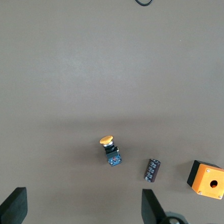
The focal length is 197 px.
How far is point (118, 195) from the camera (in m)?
0.590
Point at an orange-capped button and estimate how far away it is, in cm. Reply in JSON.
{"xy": [110, 151], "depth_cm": 54.3}
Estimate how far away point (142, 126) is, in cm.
55.6
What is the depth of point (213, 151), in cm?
56.9
